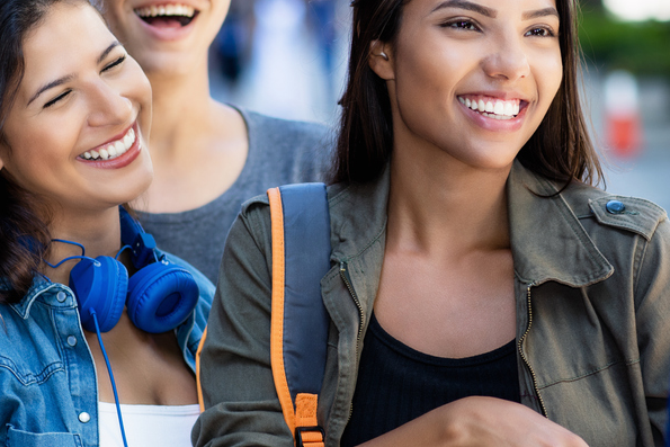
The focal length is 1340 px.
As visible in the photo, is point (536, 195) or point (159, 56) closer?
point (536, 195)

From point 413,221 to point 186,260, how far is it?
91 centimetres

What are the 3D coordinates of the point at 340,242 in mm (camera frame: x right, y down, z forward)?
(11, 36, 2535)

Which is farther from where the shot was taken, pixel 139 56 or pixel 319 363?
pixel 139 56

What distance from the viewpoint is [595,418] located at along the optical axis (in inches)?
91.7

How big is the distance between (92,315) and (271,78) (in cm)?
1996

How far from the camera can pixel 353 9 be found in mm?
2793

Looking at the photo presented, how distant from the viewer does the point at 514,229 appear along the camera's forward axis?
253cm

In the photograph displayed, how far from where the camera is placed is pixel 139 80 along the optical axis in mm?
2746

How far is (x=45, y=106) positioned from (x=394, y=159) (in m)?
0.69

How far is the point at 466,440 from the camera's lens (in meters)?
2.02

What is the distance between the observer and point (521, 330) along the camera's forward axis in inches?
94.4

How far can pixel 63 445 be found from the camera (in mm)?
2433

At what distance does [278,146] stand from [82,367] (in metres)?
1.30

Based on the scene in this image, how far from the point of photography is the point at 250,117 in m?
3.79

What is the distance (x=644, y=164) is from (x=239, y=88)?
8.84 meters

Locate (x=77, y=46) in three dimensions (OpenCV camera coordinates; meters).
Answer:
(-0.49, -0.34, 2.64)

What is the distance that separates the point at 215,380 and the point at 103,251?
1.71 feet

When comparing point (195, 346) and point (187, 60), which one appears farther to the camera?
point (187, 60)

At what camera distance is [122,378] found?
104 inches

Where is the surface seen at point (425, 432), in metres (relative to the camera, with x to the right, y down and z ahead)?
(0.14, 0.32, 2.08)
